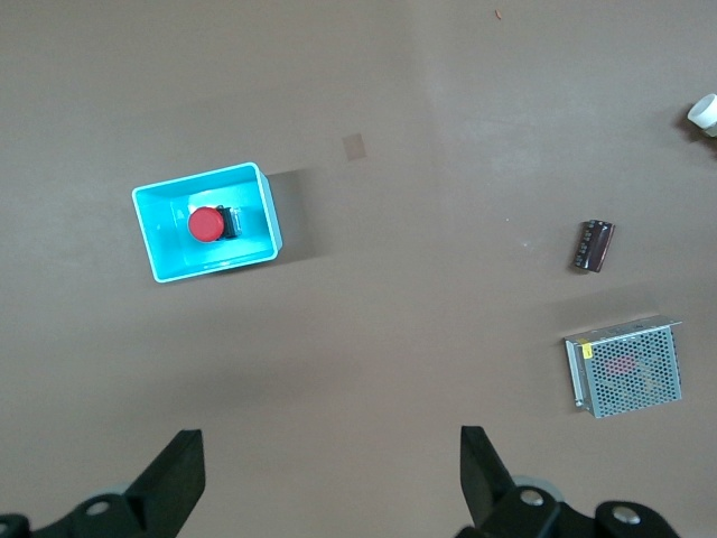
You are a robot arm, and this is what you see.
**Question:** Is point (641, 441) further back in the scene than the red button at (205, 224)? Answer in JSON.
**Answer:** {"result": true}

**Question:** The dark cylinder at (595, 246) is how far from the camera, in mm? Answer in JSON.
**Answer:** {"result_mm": 525}

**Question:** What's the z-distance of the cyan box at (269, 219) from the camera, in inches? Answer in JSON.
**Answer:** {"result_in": 18.9}

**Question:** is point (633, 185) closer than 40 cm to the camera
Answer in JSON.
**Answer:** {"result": false}

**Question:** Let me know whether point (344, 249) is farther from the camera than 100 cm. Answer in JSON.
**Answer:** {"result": false}

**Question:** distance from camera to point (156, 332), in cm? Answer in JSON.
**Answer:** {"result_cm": 56.8}

